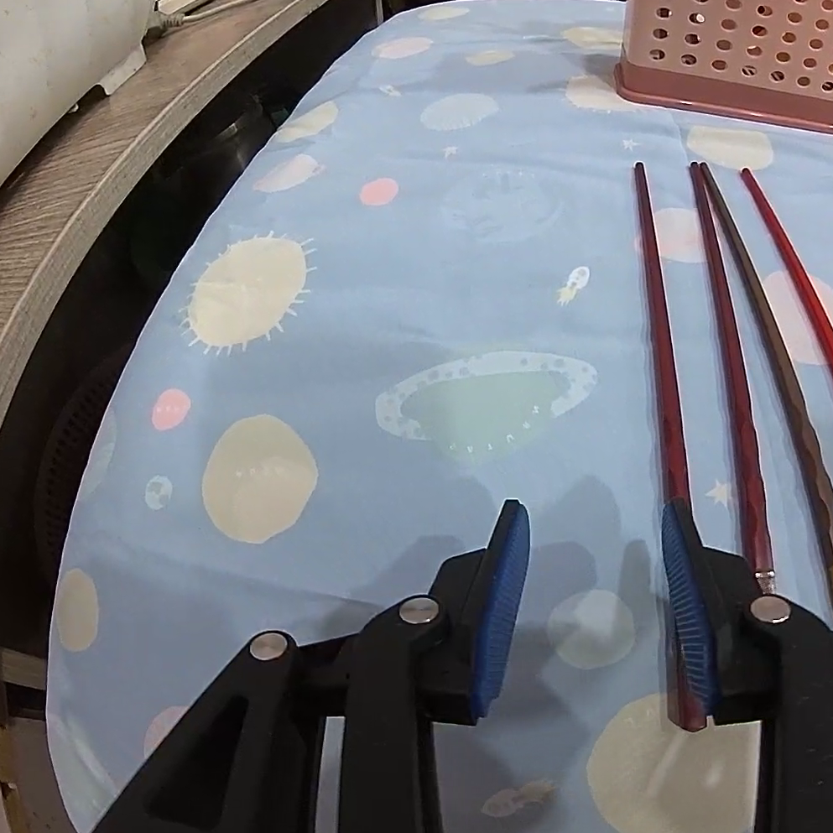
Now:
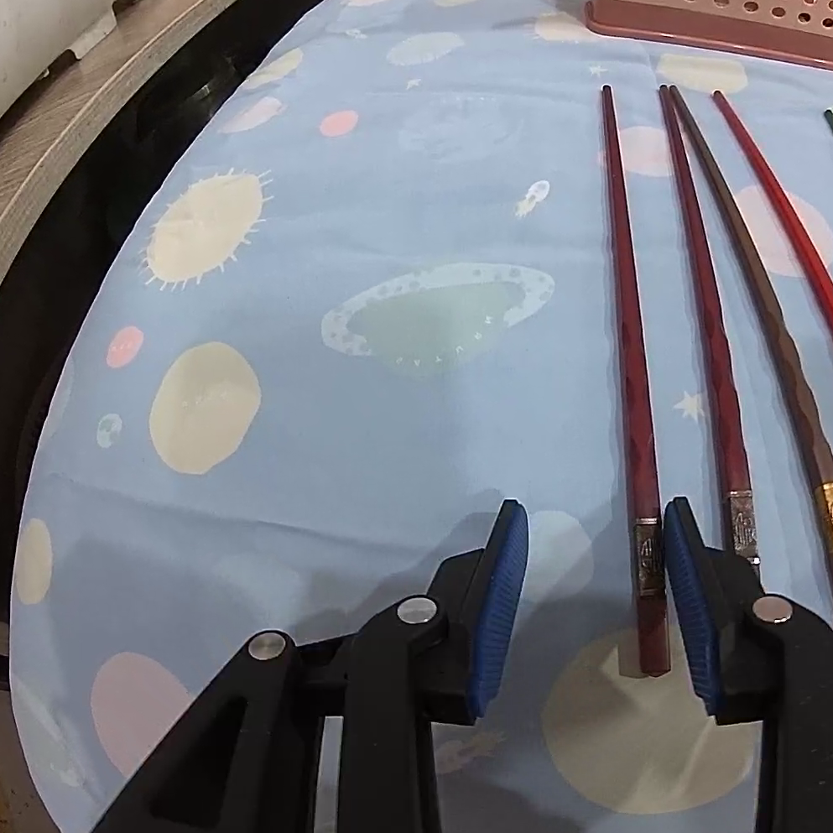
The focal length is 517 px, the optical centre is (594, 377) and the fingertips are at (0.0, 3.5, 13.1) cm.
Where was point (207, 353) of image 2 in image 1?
[259, 425]
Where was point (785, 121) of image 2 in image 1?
[809, 199]
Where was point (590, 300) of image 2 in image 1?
[631, 391]
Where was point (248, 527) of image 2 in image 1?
[309, 597]
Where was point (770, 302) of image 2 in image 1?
[794, 391]
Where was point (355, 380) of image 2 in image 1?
[410, 464]
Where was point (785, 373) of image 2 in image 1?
[806, 461]
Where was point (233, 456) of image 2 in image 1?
[291, 530]
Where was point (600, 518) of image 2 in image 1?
[640, 596]
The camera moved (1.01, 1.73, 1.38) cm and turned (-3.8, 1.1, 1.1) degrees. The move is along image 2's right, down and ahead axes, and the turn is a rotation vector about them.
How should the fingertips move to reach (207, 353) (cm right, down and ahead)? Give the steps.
Same point in image 1: (259, 425)
Lens distortion: too large to triangulate
Depth ≈ 14.0 cm
Right of the camera ≈ -13.2 cm
Down from the camera ≈ -0.8 cm
From the fingertips = (right, down, depth) - fingertips = (-13.2, -0.8, 14.0) - (0.0, 3.5, 13.1) = (-13.2, -4.3, 0.9) cm
Would the fingertips close on that exact spot? no
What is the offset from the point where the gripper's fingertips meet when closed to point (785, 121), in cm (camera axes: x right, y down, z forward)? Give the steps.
Same point in image 1: (809, 199)
Lens distortion: too large to triangulate
Depth ≈ 22.7 cm
Right of the camera ≈ 9.7 cm
Down from the camera ≈ -13.1 cm
From the fingertips = (right, down, depth) - fingertips = (9.7, -13.1, 22.7) - (0.0, 3.5, 13.1) = (9.7, -16.6, 9.6) cm
Would the fingertips close on that exact spot? no
